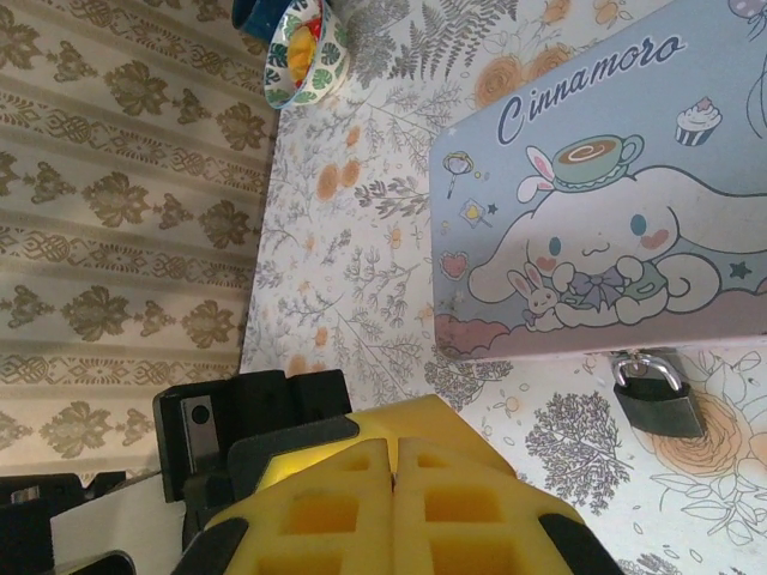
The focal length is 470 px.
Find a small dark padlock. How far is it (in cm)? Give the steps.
Position in the image: (657, 399)
Edges: (624, 411), (686, 383)
Apparent size = sqrt((686 - 624)**2 + (411 - 383)**2) = 68 px
True size ~ 3.1 cm
Distance = focal length * true size / apparent size = 470 * 3.1 / 68 = 21.4 cm
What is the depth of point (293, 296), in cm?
52.0
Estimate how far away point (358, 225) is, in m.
0.442
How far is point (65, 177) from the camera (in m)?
0.533
